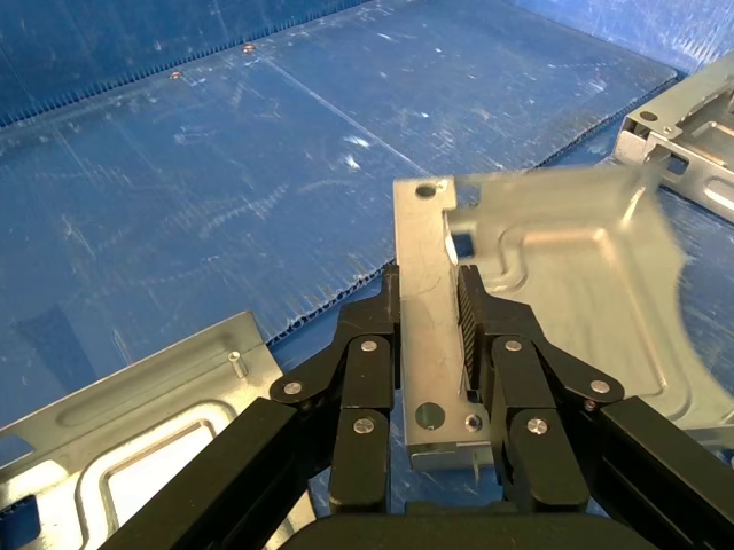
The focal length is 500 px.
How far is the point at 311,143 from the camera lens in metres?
0.275

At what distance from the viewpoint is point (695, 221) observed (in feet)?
0.701

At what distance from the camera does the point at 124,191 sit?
0.850 feet

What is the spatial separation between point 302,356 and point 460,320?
0.062m

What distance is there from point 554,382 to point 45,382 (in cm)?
17.6

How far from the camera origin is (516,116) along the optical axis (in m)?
0.279

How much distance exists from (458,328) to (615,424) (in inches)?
2.65

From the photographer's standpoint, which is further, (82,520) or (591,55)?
(591,55)

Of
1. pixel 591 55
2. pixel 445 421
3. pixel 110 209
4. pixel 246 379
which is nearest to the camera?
pixel 445 421

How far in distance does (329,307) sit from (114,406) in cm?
8.1

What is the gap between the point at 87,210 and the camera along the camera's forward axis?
0.251 metres

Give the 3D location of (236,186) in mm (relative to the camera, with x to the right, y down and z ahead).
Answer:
(-65, -44, 255)

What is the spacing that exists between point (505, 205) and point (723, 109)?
0.158 m

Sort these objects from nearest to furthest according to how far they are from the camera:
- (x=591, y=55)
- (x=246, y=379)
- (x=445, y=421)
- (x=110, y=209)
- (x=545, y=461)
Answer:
1. (x=545, y=461)
2. (x=445, y=421)
3. (x=246, y=379)
4. (x=110, y=209)
5. (x=591, y=55)

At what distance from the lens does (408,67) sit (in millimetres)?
326

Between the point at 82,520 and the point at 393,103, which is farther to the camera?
the point at 393,103

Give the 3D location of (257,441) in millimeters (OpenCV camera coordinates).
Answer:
(-20, 31, 92)

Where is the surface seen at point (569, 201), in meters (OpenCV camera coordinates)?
(0.085, -0.031, 0.205)

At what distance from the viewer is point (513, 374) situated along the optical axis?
107 millimetres

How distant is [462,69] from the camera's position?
1.049 ft

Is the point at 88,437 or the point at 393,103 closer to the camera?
the point at 88,437

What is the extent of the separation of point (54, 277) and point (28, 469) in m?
0.089

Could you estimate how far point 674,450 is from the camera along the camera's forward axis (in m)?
0.084
